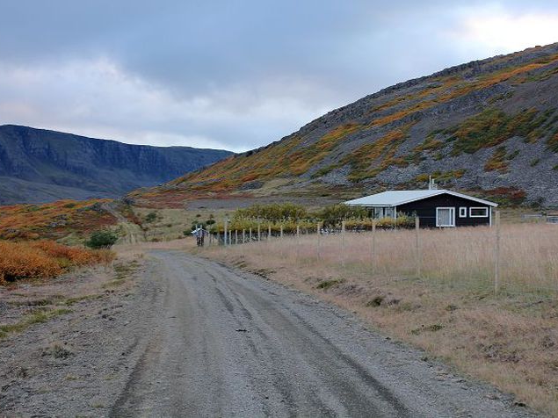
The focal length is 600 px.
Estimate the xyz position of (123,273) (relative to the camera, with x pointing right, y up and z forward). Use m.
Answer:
(-6.43, -2.67, 24.83)

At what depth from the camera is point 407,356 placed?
9579 mm

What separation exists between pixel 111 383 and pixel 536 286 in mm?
8809

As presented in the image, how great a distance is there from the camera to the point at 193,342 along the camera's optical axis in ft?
34.9

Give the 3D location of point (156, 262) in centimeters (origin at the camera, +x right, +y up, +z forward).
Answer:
(-680, -296, 3342)

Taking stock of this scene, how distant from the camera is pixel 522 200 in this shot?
240 ft

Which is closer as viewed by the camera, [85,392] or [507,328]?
[85,392]

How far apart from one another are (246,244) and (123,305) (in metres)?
25.7

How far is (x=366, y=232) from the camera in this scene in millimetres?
41511

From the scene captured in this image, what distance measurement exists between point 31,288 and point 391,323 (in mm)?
12057

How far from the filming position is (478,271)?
593 inches

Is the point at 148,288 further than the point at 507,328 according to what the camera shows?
Yes

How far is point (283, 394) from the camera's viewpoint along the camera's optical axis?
7482 millimetres

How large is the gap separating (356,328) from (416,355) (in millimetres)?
2468

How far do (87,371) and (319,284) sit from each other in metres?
10.9

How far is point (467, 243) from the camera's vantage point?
20576 mm

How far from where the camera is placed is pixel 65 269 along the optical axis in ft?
80.1

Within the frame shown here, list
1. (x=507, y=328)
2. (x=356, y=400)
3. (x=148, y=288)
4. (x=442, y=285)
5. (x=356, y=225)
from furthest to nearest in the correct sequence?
(x=356, y=225), (x=148, y=288), (x=442, y=285), (x=507, y=328), (x=356, y=400)

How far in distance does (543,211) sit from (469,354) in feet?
202

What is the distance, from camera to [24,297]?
662 inches

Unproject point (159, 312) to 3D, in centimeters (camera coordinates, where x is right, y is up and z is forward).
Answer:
(-283, -245, 1423)

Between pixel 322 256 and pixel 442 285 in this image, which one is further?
pixel 322 256

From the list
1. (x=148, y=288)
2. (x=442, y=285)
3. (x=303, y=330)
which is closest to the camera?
(x=303, y=330)
